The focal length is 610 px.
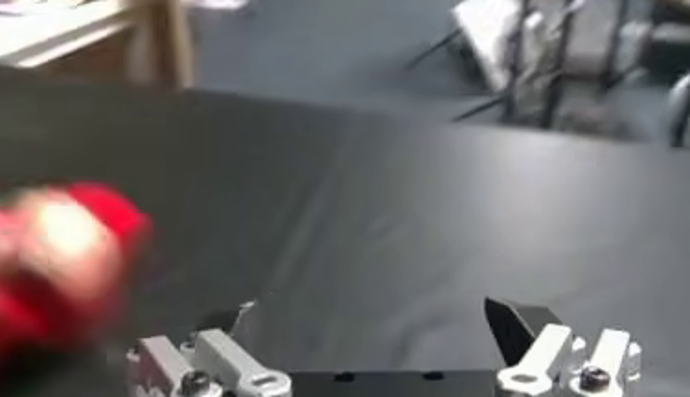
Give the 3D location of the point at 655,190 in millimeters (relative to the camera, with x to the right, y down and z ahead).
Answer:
(312, -9, 605)

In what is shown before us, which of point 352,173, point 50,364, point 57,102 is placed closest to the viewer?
point 50,364

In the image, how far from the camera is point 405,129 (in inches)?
26.67

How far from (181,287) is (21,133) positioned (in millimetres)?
299

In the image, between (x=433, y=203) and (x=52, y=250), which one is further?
(x=433, y=203)

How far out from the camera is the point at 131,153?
56.1 centimetres

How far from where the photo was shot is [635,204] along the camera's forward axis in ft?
1.875

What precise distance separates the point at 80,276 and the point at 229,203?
21.3cm

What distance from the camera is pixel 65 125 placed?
600 millimetres

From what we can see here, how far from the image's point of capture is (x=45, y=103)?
64.8 centimetres

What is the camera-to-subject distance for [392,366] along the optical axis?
35.2cm

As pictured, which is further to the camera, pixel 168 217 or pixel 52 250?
pixel 168 217

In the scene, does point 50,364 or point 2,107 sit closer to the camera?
point 50,364

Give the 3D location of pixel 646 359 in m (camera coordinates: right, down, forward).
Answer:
(0.188, 0.100, 0.380)

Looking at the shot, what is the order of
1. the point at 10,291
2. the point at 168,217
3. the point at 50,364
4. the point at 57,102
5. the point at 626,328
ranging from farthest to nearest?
the point at 57,102, the point at 168,217, the point at 626,328, the point at 50,364, the point at 10,291

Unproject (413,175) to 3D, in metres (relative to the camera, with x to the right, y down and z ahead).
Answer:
(0.065, -0.022, 0.581)

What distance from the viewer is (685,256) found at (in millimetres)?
497

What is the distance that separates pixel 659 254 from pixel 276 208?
31.6cm

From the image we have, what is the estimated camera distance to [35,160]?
53.1cm

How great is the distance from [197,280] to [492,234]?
237mm

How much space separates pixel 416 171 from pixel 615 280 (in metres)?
0.208

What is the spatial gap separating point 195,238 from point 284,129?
0.227 metres

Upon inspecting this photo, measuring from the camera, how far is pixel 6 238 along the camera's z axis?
0.280 metres
